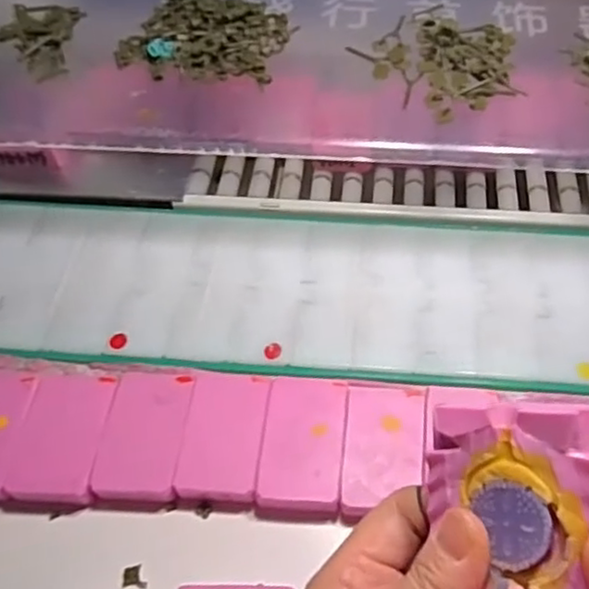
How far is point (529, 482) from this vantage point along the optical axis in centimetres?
21.2

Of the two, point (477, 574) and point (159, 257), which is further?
point (159, 257)

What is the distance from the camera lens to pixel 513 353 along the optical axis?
39.7 centimetres

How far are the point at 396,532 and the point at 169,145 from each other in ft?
0.835

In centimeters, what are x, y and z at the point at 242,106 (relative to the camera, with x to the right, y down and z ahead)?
(-4.0, -14.8, 51.9)

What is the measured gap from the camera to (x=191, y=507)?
38.0 cm

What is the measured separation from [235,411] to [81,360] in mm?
109

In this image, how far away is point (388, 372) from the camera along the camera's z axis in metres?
0.398

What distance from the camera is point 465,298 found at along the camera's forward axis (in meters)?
0.418

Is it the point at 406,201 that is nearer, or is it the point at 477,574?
the point at 477,574

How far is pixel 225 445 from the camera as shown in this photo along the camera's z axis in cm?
37.8

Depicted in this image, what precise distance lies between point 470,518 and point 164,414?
0.715 feet

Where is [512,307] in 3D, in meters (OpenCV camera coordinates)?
(0.140, 0.009, 0.414)

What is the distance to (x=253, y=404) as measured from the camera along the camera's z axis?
387mm

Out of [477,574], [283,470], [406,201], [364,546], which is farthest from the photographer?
[406,201]

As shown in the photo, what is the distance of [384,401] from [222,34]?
24.4cm

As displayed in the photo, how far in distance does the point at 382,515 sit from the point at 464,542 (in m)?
0.044

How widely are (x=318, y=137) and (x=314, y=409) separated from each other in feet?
0.711

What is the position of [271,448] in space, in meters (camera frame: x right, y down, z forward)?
(-0.011, 0.083, 0.373)

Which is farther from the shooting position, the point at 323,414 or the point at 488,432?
the point at 323,414

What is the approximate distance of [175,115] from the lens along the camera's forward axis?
0.509 meters

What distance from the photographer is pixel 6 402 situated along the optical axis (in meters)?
0.405

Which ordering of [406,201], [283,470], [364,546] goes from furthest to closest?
1. [406,201]
2. [283,470]
3. [364,546]
